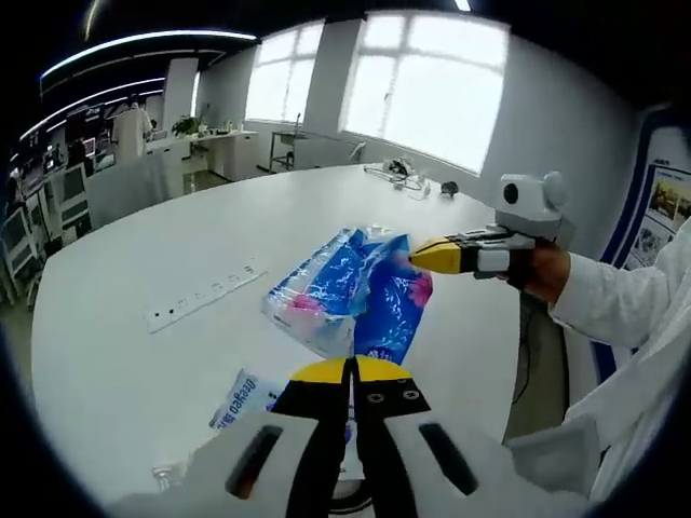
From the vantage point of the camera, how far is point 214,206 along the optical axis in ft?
2.233

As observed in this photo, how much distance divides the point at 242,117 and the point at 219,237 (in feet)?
14.672

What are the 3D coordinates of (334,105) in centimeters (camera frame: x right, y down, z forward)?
(-22.6, -192.4, 242.7)

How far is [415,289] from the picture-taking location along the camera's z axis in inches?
7.44

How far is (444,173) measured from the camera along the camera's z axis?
2.021 m

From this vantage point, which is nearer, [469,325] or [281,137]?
[469,325]

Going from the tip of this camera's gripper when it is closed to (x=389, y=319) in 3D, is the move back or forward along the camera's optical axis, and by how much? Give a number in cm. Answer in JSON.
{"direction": "forward", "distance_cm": 3.2}

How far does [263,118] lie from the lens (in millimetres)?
3258

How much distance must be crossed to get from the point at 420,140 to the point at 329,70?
1582mm

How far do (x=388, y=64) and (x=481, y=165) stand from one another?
1549 millimetres

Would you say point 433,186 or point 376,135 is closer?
point 433,186

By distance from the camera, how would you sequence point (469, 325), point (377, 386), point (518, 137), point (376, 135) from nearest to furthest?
point (377, 386) < point (469, 325) < point (518, 137) < point (376, 135)

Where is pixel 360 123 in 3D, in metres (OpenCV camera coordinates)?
(0.098, -1.603, 2.409)

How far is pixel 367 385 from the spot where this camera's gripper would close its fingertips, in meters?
0.043

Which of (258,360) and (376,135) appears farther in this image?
(376,135)

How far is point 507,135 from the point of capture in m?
1.479

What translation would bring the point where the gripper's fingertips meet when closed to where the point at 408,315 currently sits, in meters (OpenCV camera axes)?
(0.046, -0.005, 0.044)

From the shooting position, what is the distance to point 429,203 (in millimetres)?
1138

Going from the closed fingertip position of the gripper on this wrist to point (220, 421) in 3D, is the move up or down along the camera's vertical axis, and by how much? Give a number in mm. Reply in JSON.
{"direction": "down", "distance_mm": 150}

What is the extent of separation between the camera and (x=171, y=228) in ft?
1.733

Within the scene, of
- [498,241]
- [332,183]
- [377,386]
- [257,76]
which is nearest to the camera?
[377,386]

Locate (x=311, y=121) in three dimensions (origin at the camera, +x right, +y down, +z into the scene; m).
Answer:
(-0.559, -1.870, 2.717)

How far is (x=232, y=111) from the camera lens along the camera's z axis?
12.024 ft

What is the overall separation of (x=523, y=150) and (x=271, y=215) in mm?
2109

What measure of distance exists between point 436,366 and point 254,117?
4594 millimetres

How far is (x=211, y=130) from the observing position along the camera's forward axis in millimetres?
2471

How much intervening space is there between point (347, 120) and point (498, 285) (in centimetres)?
264.5
